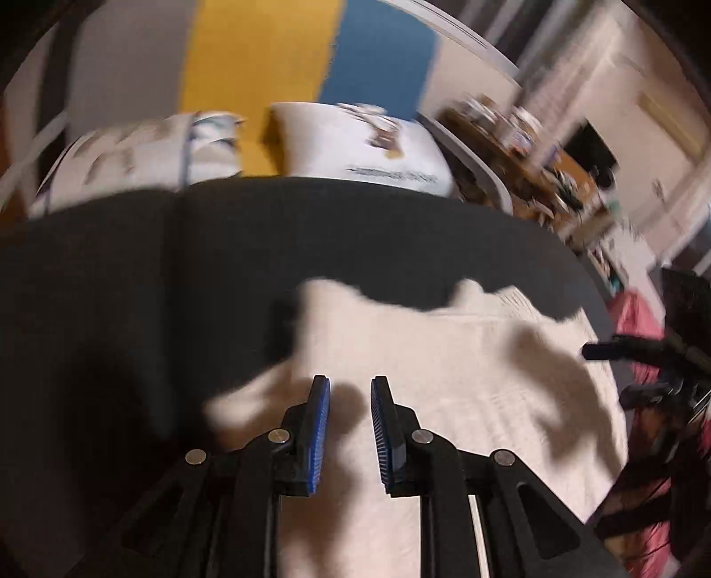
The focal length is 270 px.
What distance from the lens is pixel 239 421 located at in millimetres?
135

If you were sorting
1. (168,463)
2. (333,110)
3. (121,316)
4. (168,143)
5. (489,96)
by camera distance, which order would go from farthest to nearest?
(489,96)
(333,110)
(168,143)
(121,316)
(168,463)

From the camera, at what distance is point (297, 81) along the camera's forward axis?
0.536 m

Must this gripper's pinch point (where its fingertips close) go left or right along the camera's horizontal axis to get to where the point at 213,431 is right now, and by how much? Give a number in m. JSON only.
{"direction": "left", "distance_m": 0.078}

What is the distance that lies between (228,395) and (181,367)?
0.117 feet

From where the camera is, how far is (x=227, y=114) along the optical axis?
0.506 m

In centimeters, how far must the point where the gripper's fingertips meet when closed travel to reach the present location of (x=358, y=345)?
4.6

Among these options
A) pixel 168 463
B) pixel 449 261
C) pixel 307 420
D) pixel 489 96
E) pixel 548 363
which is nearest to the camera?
pixel 307 420

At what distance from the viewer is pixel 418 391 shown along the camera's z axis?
0.172 meters

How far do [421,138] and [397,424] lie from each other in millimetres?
842

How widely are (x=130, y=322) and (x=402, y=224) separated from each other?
28.1 cm

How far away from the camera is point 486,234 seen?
0.368m

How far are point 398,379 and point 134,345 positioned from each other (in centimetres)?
18.0

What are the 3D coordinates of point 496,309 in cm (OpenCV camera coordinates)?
(14.9, 0.1, 25.0)

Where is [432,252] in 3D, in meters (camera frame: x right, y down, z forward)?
(0.091, -0.063, 0.287)

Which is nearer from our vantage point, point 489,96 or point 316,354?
point 316,354

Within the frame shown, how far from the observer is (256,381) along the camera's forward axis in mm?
155

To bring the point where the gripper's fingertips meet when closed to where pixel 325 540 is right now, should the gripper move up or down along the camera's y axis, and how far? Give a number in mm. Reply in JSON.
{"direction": "down", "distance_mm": 82}

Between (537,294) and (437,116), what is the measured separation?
3.850ft

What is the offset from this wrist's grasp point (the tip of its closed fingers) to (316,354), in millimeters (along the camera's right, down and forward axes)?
(-20, -8, 31)

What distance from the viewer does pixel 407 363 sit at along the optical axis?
18.2 cm

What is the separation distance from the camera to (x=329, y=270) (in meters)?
0.223

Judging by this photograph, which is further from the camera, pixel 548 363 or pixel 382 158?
pixel 382 158

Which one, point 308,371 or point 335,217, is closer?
point 308,371

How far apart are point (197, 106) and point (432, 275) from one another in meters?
0.721

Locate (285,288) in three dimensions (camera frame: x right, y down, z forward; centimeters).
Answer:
(-4.9, -1.6, 20.1)

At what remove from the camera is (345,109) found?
1.891 ft
